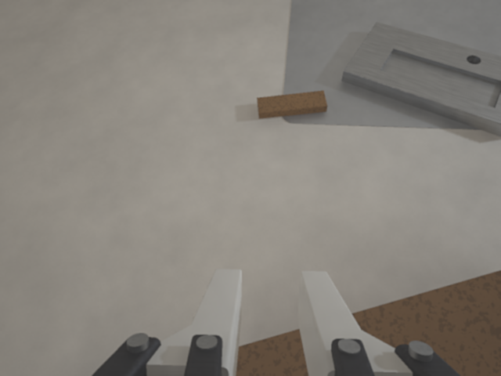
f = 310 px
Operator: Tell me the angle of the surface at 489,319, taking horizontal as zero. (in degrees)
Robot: About 0 deg
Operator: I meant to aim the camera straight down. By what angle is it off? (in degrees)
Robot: About 29 deg
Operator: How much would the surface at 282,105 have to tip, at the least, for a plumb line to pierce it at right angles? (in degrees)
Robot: About 0 deg
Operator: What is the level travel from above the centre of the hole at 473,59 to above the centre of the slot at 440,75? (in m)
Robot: About 0.05 metres
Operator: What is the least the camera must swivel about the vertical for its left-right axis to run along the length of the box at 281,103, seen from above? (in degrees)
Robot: About 4 deg
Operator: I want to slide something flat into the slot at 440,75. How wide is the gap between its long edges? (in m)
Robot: About 0.04 metres
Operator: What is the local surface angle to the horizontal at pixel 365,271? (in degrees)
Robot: About 0 deg
